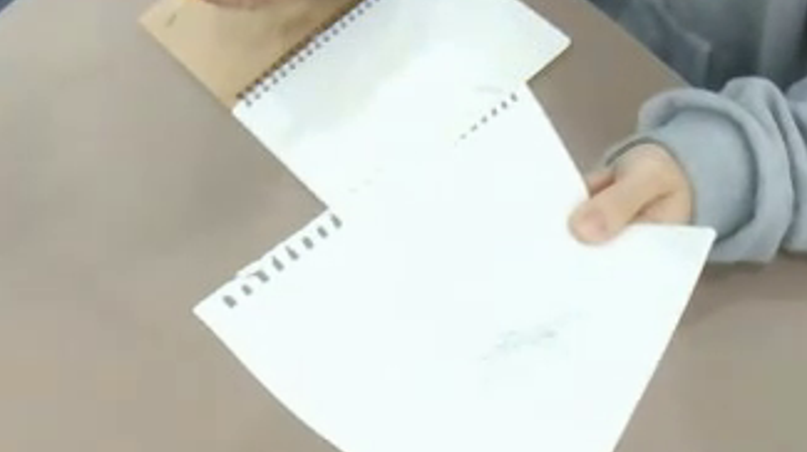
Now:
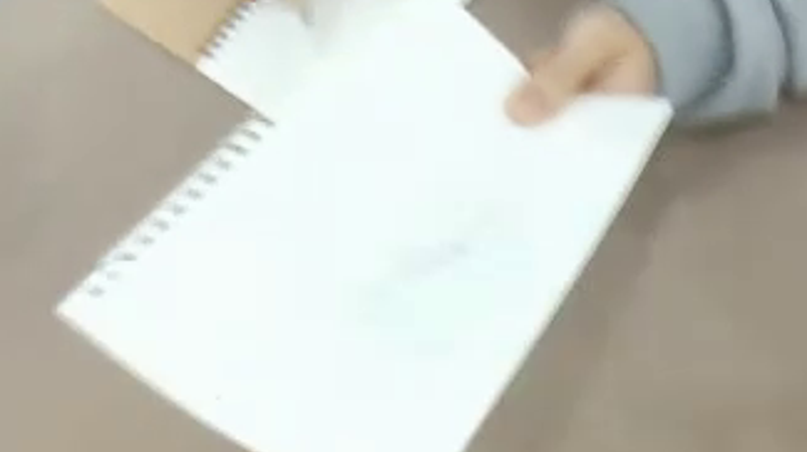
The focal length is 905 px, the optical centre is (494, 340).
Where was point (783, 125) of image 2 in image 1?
[768, 277]
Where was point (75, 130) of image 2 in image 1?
[94, 141]
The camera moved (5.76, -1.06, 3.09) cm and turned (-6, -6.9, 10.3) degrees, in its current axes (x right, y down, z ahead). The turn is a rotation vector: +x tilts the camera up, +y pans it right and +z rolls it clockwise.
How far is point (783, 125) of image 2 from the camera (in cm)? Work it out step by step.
Same point in image 1: (768, 277)
Lens distortion: too large to triangulate
Estimated depth: about 49.5 cm
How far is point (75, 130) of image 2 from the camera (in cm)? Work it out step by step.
Same point in image 1: (94, 141)
Lens distortion: too large to triangulate
Estimated depth: about 61.2 cm
